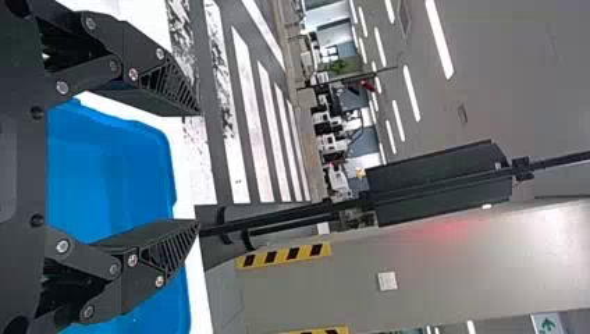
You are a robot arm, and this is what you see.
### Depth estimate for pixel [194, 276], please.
Depth: 62.2 centimetres.

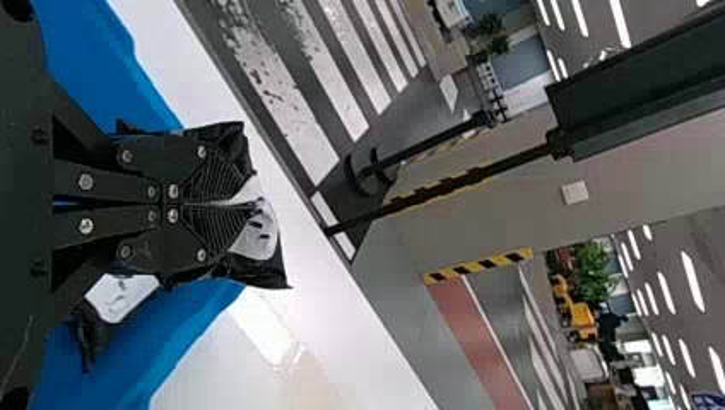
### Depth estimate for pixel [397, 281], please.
Depth: 247.1 centimetres.

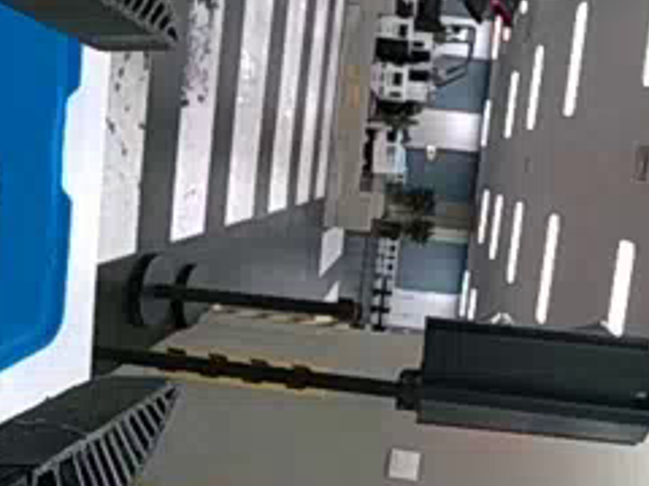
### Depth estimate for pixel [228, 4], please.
Depth: 306.9 centimetres.

